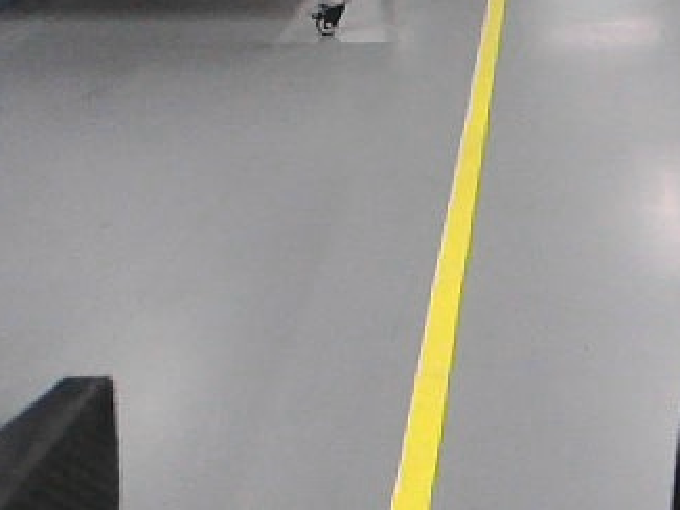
How far is the spot at pixel (126, 116) from where the picture was taken (m)? Answer: roughly 2.81 m
Pick the farther one: the spot at pixel (187, 329) or the spot at pixel (109, 26). Answer: the spot at pixel (109, 26)
Where along the depth axis is the spot at pixel (413, 180), counting from the camera (m)? Answer: roughly 2.34 m
Could you estimate how far the spot at pixel (538, 205) is from the camera (m)? Answer: roughly 2.19 m
What's the camera depth reading for the spot at pixel (32, 327) (m)? Answer: roughly 1.74 m
What's the spatial distance between the spot at pixel (545, 159) and the spot at pixel (413, 180) (m)? Answer: roughly 0.31 m
If I'm looking through this camera, how far away is the spot at pixel (545, 159) (m)? Answer: roughly 2.36 m
